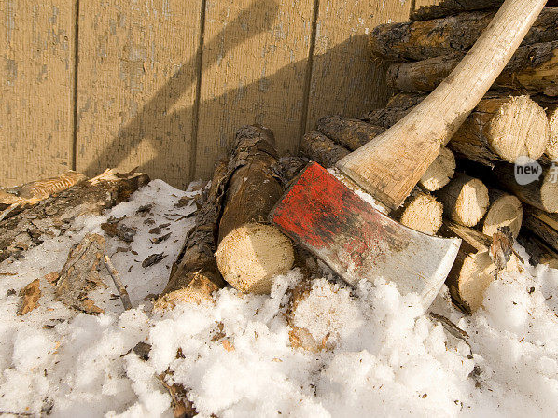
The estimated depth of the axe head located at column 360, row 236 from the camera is 49 centimeters.
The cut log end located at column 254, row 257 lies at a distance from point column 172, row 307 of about 9 centimeters.
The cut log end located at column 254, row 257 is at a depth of 50 centimeters.
